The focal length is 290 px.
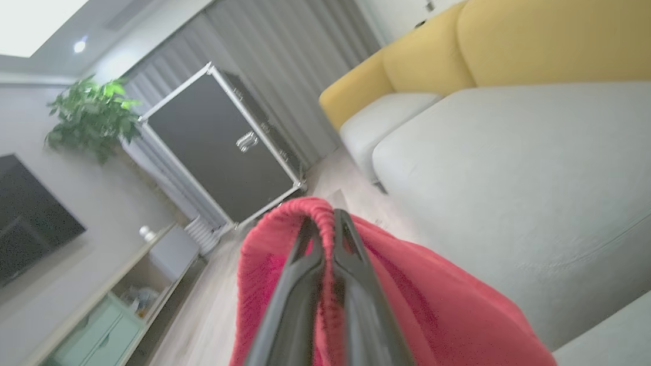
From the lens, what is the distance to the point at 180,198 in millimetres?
3330

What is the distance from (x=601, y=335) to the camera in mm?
290

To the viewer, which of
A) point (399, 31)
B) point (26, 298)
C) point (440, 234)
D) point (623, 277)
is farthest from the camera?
point (399, 31)

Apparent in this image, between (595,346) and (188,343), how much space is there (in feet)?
6.161

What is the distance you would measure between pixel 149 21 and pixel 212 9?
64.8 cm

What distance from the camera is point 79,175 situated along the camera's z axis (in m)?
2.403

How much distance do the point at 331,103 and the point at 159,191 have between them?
1938 mm

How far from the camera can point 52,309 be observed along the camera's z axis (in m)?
1.664

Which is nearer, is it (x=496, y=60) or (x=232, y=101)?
(x=496, y=60)

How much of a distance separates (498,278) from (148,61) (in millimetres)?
3761

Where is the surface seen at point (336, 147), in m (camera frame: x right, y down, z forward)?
(0.136, -0.437, 3.550)

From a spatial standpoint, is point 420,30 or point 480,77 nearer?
point 480,77

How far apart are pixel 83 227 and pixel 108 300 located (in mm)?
758

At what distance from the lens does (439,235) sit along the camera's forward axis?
0.733 meters

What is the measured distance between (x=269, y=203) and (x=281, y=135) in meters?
0.971

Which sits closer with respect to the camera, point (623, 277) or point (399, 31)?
point (623, 277)

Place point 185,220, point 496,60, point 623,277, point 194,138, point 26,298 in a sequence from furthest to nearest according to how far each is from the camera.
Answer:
1. point 185,220
2. point 194,138
3. point 26,298
4. point 496,60
5. point 623,277

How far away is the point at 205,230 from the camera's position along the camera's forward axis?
116.23 inches

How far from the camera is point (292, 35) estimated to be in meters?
3.195

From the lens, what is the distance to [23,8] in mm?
1848

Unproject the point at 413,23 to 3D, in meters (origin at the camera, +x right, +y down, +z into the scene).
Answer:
(0.697, -1.262, 2.303)

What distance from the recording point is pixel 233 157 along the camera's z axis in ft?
7.793

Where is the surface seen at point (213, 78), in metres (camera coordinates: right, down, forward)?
(-0.846, -0.791, 2.199)
